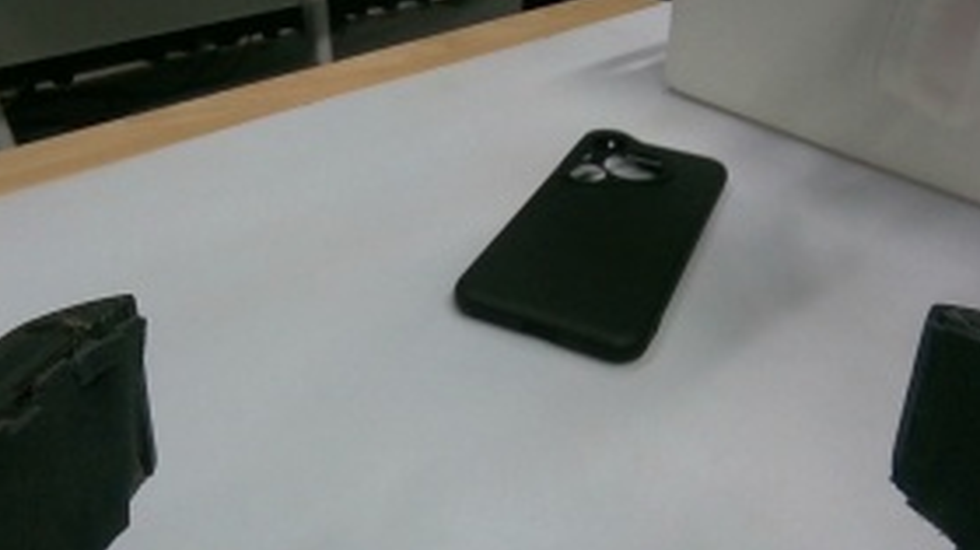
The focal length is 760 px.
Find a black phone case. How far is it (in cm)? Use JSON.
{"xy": [572, 275], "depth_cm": 30.2}
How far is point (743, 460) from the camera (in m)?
0.241
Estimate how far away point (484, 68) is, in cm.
50.6
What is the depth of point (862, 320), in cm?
29.7
